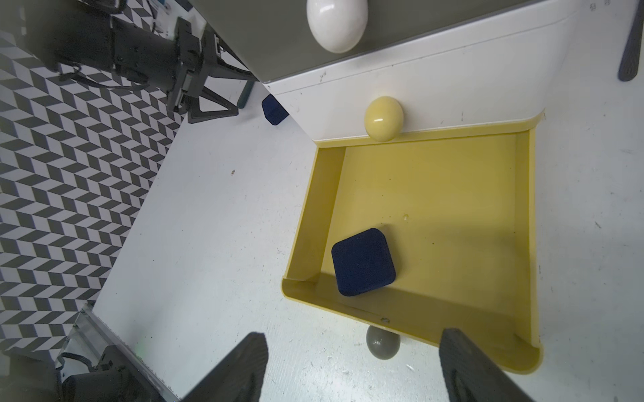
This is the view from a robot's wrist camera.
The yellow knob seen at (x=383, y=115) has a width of 2.7cm.
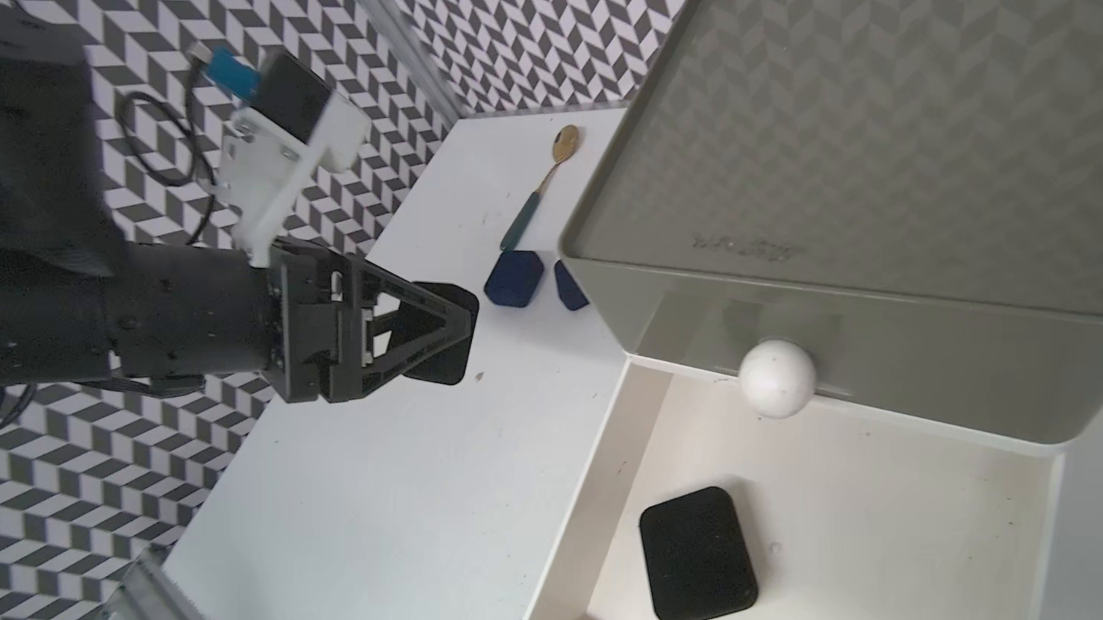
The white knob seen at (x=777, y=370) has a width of 2.7cm.
